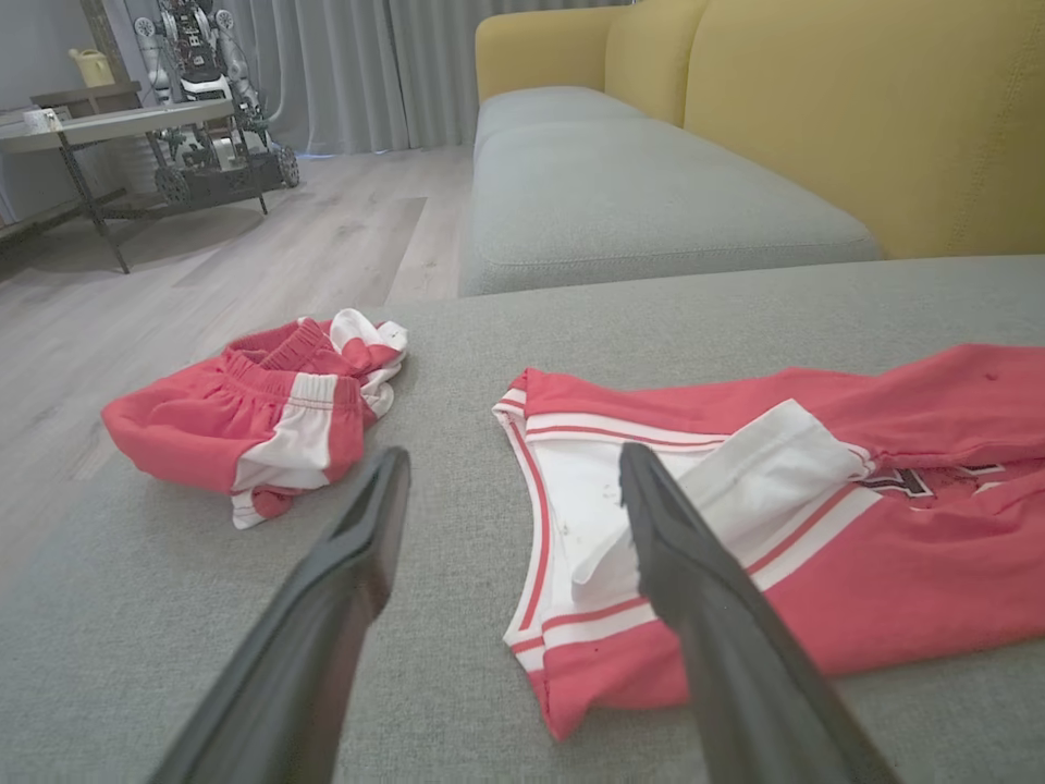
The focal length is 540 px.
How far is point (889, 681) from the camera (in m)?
0.195
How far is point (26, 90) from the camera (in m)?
2.195
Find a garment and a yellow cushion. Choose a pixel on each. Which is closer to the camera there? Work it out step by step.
Garment: pixel (243, 428), depth ≈ 27.4 cm
Yellow cushion: pixel (654, 28), depth ≈ 166.4 cm
Depths: 27.4 < 166.4
Answer: garment
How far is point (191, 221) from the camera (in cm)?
230.5
